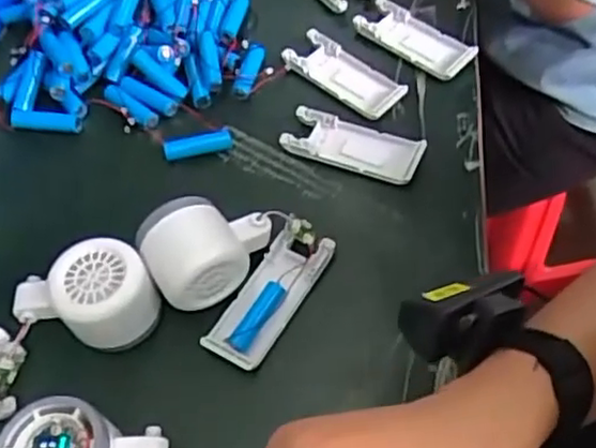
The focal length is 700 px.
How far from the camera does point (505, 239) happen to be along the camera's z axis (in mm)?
1101

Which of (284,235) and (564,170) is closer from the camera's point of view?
(284,235)

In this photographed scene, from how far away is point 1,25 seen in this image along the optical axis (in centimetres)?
63.3

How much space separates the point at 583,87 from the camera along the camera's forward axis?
0.72 m

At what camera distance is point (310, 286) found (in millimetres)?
476

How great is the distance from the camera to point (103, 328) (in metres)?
0.44

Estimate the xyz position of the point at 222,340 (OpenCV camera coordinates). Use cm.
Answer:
(-4.7, 7.4, 45.2)

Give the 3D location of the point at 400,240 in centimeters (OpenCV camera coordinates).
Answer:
(7.2, 1.2, 48.9)

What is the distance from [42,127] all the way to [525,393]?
16.96 inches

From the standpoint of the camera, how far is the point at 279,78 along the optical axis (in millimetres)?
580

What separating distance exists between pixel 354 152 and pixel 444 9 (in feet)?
0.65

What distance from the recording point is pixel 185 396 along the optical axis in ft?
1.44

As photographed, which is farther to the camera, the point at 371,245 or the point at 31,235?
the point at 31,235

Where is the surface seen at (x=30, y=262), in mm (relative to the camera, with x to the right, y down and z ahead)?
(-196, 28, 544)

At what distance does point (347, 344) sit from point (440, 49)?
268 millimetres

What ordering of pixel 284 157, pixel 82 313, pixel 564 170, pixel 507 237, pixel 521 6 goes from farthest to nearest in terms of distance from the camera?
pixel 507 237 > pixel 564 170 > pixel 521 6 > pixel 284 157 > pixel 82 313

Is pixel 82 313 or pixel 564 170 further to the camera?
pixel 564 170

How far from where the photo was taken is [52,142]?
56.9 cm

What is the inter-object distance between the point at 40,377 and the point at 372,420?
0.27 meters

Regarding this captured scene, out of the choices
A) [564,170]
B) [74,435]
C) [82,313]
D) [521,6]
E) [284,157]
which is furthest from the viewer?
[564,170]

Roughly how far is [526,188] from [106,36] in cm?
48.5

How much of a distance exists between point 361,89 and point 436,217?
131mm

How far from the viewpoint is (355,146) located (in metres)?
0.53
